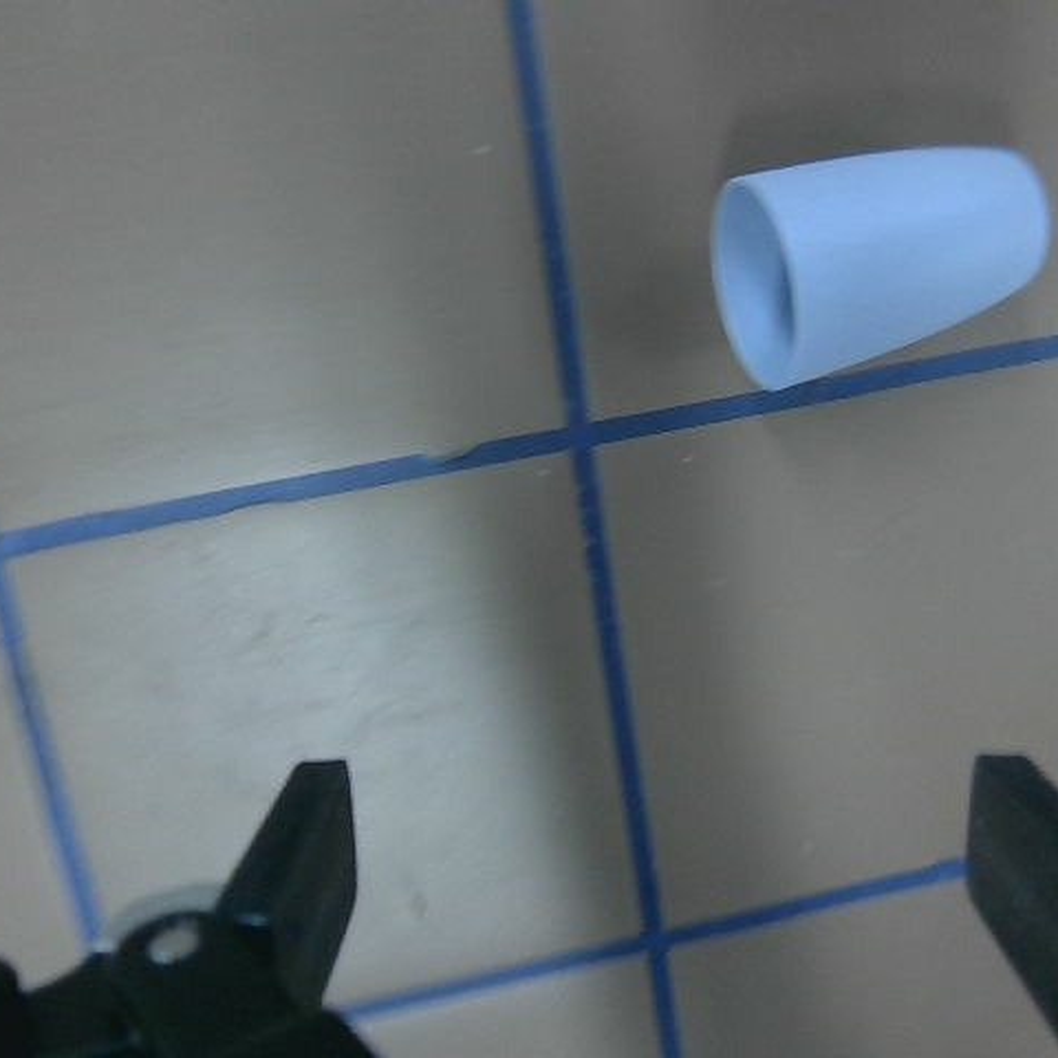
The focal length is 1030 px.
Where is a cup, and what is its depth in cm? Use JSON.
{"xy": [845, 258], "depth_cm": 35.1}
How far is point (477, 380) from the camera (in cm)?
41.4
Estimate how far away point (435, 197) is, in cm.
39.7
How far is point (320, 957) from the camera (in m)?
0.127
